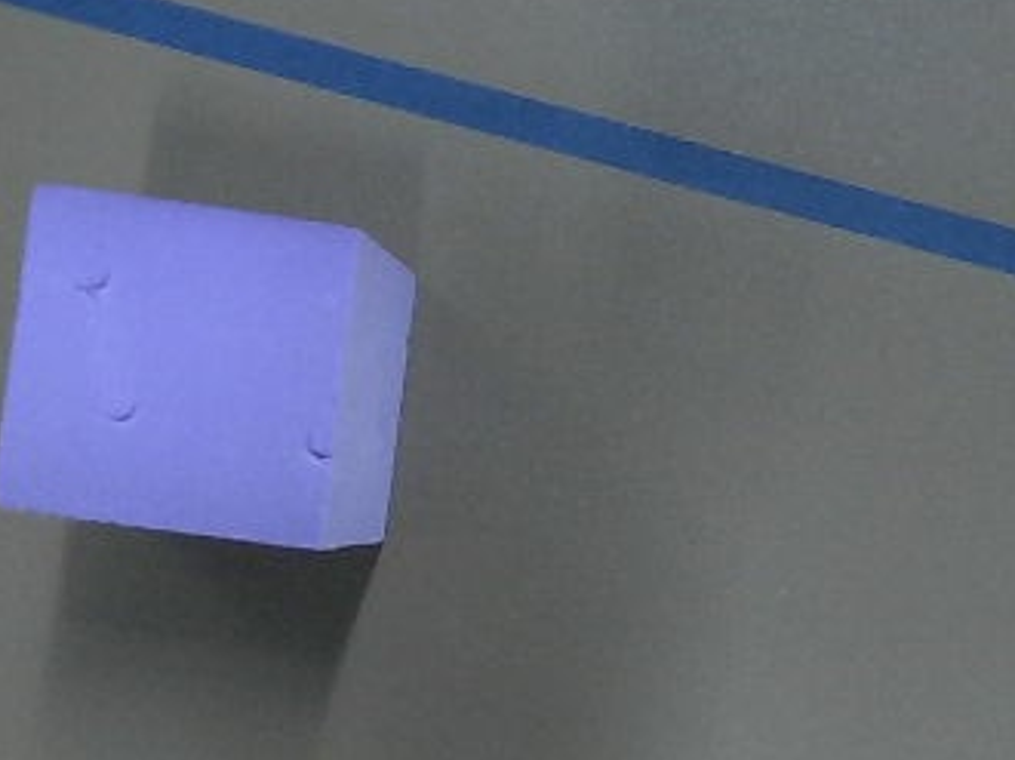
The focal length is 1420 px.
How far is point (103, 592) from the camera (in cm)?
32.2
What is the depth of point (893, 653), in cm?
32.5
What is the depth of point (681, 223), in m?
0.322
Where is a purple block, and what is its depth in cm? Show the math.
Pixel: (207, 352)
Edge pixels: (12, 344), (399, 396)
Size in pixels = √((399 − 12)² + (396 − 344)²) = 390 px
True size ≈ 7.6 cm
Depth = focal length × true size ÷ size in pixels = 1420 × 7.6 ÷ 390 = 27.7 cm
